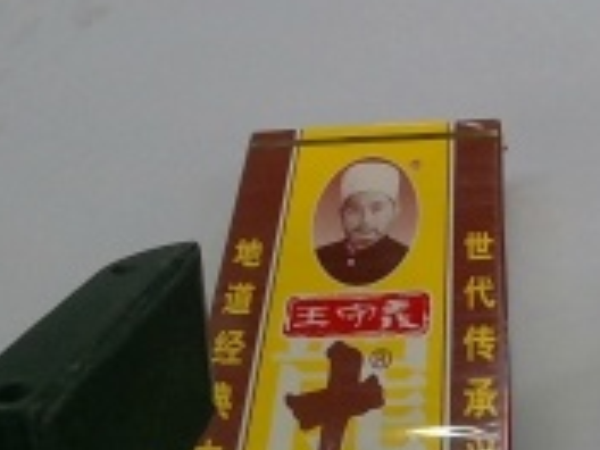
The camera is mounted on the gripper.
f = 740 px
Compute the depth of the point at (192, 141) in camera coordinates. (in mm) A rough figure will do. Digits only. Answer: 218
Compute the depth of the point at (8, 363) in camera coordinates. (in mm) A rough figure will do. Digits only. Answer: 75
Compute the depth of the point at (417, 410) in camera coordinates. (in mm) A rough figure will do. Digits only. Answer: 129
